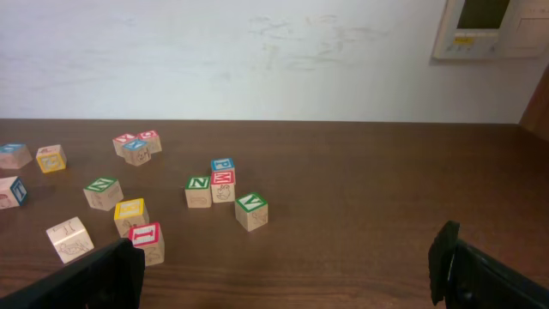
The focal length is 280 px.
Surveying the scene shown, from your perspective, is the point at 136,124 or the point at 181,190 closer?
the point at 181,190

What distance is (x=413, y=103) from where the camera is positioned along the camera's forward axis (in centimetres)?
61.2

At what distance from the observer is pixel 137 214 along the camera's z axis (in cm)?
31.5

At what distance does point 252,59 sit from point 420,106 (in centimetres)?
38.3

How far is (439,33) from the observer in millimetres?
535

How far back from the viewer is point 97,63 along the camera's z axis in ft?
1.848

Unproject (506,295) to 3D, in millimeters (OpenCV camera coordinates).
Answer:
(54, 33, 64)

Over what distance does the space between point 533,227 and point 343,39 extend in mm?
418

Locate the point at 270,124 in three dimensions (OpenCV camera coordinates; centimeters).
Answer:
(-0.3, -6.3, 61.2)

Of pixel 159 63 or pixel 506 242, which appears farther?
pixel 159 63

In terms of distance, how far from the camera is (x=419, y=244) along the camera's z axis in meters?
0.321

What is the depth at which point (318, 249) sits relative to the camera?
12.33 inches

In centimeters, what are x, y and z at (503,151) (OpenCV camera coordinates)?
(43.7, -0.4, 52.1)

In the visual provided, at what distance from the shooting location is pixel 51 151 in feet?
1.437

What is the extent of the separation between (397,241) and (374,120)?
1.198 ft

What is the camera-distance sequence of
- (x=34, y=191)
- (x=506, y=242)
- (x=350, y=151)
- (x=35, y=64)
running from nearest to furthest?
(x=506, y=242), (x=34, y=191), (x=350, y=151), (x=35, y=64)

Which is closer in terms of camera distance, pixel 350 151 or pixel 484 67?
pixel 350 151

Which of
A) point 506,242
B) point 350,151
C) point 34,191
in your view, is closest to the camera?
point 506,242

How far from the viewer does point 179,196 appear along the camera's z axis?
394 mm

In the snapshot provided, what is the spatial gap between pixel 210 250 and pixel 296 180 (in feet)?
0.566

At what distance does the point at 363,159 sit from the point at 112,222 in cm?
39.5

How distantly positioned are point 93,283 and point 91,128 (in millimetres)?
627

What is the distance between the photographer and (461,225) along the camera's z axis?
1.145ft
